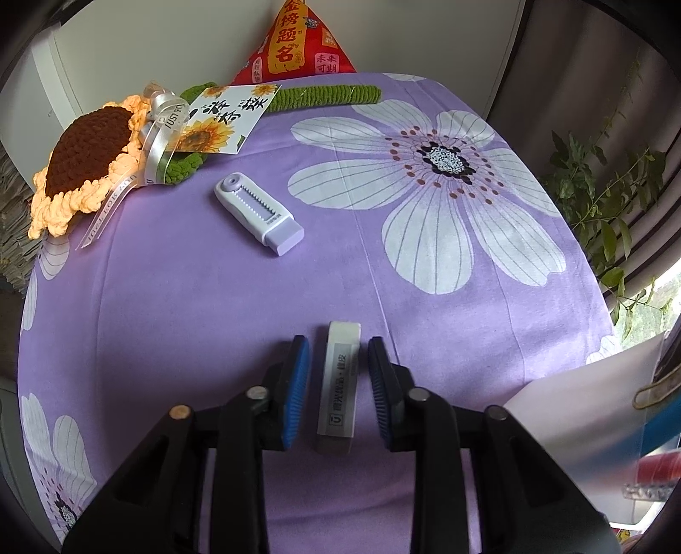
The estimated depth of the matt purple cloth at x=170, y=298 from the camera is 5.2 in.
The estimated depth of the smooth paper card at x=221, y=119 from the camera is 6.9 in.
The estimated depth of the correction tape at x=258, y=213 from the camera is 5.7 in.
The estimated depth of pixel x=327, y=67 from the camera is 11.1 in.
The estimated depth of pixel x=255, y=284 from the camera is 5.5 in.
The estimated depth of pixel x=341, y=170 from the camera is 7.2 in.
